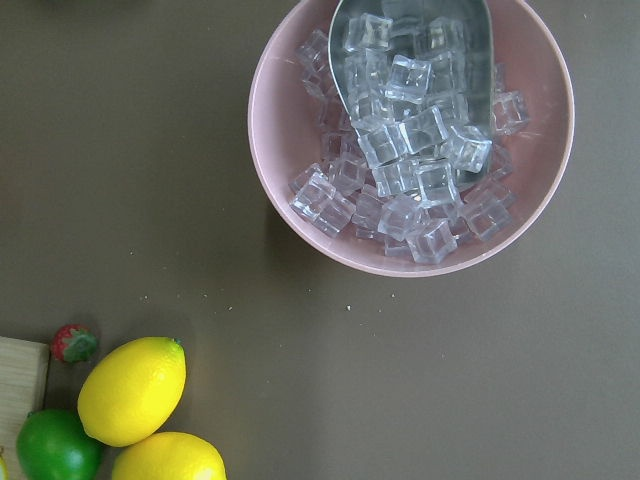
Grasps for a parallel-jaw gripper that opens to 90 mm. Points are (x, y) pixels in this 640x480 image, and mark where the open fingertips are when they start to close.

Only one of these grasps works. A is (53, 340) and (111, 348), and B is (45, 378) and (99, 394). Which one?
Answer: A

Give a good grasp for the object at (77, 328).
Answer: [[74, 310], [90, 371]]

